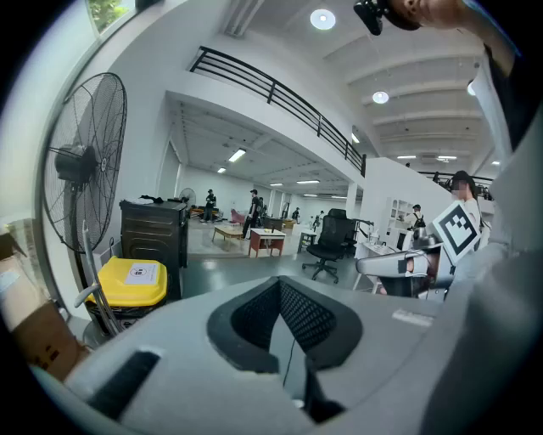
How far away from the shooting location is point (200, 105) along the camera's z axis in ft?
4.83

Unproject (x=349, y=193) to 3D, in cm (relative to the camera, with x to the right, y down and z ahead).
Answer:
(266.9, -80.8, 417.7)

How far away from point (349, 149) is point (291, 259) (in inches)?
166.58

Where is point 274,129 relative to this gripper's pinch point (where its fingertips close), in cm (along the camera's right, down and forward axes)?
(-2.6, -163.1, 197.1)

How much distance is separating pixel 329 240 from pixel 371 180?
4078 millimetres

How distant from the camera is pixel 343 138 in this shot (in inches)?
140.57

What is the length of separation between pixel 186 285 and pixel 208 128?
130.82 inches

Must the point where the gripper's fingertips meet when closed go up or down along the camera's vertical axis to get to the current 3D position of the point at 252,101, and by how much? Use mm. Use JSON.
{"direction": "up", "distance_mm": 2013}

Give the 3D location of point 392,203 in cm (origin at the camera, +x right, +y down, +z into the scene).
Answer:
(344.8, -36.4, 299.2)

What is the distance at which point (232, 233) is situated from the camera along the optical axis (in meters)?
3.16

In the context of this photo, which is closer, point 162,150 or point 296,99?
point 162,150

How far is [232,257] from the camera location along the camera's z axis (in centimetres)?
240.5

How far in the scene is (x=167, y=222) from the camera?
807mm

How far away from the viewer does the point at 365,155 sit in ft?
15.00

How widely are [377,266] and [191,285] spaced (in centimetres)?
164.3

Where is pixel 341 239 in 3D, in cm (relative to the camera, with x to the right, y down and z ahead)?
(114.0, 40.4, 205.0)

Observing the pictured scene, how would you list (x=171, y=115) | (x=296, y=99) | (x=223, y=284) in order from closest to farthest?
1. (x=223, y=284)
2. (x=171, y=115)
3. (x=296, y=99)

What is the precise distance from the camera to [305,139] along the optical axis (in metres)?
2.51

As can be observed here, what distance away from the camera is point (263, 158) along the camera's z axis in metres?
4.20

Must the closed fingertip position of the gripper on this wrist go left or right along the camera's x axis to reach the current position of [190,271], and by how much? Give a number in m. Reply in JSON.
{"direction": "left", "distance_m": 1.109}

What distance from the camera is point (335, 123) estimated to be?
11.377 ft

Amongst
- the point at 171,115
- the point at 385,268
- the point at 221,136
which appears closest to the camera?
the point at 385,268

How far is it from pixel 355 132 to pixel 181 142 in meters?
6.54

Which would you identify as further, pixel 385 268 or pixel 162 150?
pixel 162 150

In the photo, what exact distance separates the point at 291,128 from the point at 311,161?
1.59 m

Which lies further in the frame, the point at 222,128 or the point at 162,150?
the point at 222,128

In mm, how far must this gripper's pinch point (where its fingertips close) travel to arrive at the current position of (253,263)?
2095
